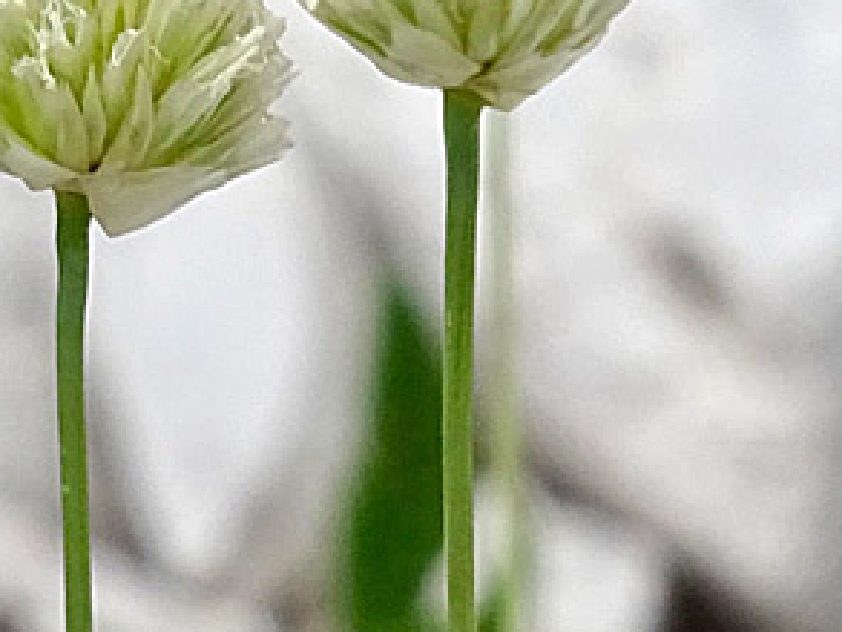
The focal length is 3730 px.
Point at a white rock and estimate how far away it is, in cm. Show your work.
Position in the image: (237, 372)
Edge pixels: (214, 578), (294, 101)
Size in pixels = √((294 − 214)² + (578 − 101)²) = 484 px
Physical size ≈ 4.2 cm
Depth = focal length × physical size ÷ size in pixels = 3730 × 4.2 ÷ 484 = 32.4 cm
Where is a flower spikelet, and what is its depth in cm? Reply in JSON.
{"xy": [102, 44], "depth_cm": 14.6}
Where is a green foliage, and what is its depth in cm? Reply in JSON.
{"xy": [395, 486], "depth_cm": 27.0}
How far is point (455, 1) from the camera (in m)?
0.144
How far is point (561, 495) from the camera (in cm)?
32.8
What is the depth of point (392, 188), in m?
0.334
